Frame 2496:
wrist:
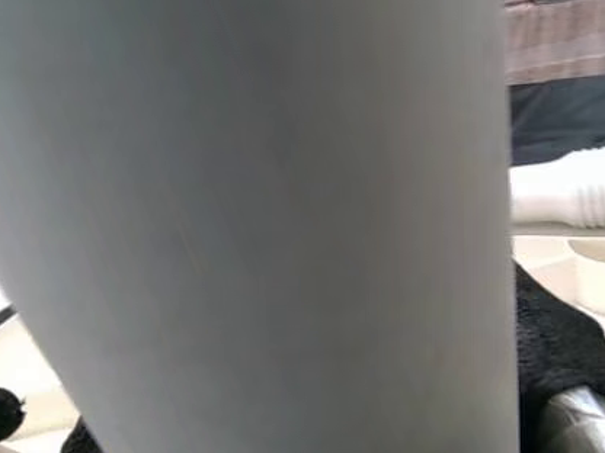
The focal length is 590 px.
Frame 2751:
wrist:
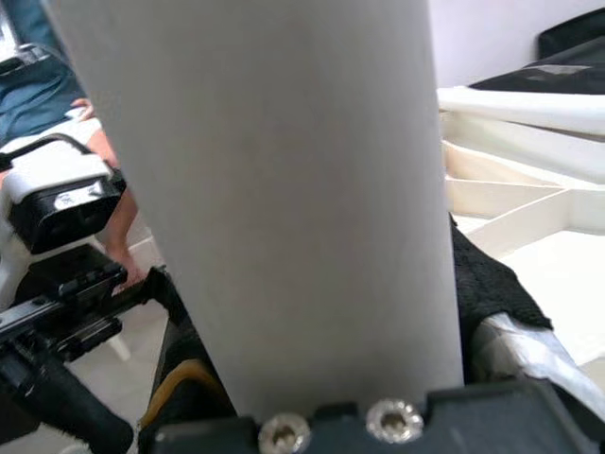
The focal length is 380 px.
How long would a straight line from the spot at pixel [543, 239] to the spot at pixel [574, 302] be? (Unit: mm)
about 70 mm
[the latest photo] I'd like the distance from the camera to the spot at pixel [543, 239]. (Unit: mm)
about 280 mm
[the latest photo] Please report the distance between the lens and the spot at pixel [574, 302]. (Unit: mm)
about 222 mm
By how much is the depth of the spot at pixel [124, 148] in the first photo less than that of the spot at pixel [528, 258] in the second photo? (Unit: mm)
224 mm
